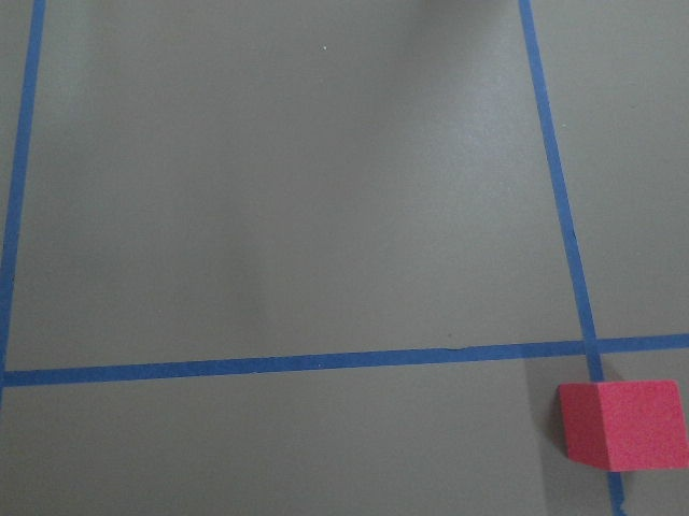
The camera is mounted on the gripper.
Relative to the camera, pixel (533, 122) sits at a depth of 39.0 cm.
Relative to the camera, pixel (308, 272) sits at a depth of 35.4 cm.
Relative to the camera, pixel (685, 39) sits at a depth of 41.4 cm.
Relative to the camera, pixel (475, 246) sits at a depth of 36.3 cm.
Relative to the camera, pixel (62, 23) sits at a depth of 39.5 cm.
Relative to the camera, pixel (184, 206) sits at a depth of 36.2 cm.
